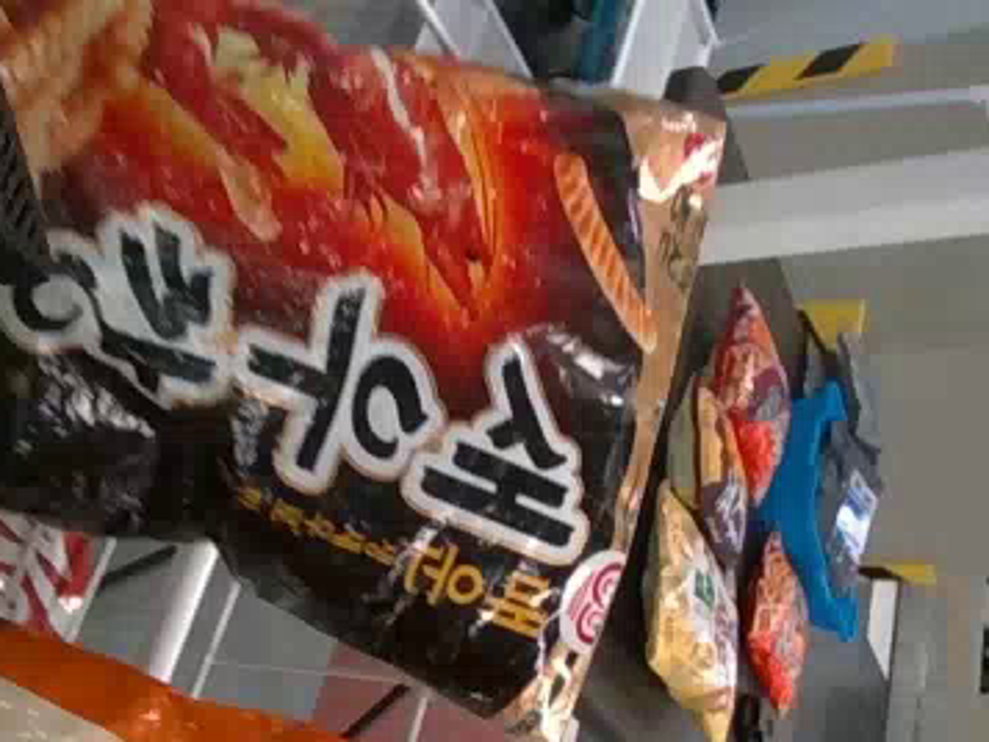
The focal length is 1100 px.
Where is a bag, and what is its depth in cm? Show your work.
Position in the image: (353, 330)
Opposite edges: (126, 534), (292, 14)
Span in the image = √((292 − 126)² + (534 − 14)²) = 546 px
True span ≈ 12.0 cm
Distance = focal length × true span / span in the image = 1100 × 12.0 / 546 = 24.2 cm
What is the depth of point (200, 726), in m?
0.216
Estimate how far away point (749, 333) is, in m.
1.193
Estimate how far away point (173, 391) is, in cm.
22.1
